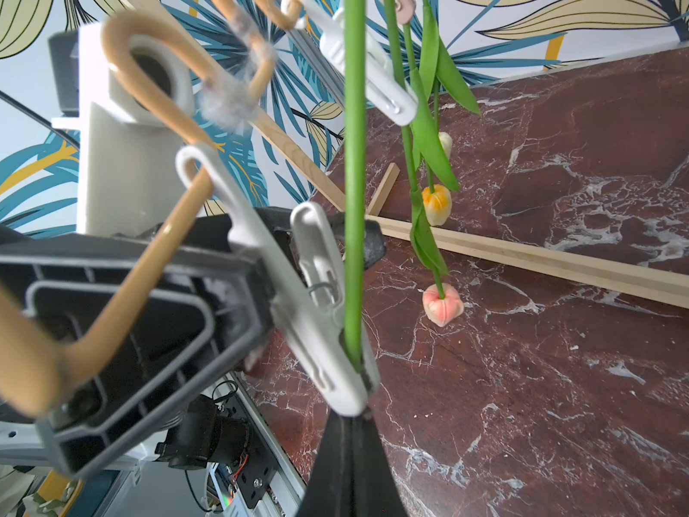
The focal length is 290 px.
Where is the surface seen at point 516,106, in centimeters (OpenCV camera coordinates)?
(29.1, -24.0, 48.7)

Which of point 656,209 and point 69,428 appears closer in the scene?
point 69,428

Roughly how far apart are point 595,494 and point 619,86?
0.463m

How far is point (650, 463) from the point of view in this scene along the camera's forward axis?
0.783 feet

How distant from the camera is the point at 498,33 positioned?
49.8 centimetres

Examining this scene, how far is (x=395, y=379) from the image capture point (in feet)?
1.327

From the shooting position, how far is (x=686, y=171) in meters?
0.307

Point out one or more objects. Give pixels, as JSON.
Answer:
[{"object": "pink tulip", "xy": [442, 304]}]

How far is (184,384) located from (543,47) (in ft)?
2.159

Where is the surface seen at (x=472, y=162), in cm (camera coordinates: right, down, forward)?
(21.8, -15.2, 49.1)

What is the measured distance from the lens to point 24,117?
48.2 centimetres

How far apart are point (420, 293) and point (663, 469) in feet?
0.902

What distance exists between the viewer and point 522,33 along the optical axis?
48.0 centimetres

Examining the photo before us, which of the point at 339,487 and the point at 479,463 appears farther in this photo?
the point at 479,463

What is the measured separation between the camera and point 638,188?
327mm

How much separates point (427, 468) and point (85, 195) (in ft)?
1.261

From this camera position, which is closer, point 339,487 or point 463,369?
point 339,487

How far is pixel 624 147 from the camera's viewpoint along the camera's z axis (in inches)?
14.00
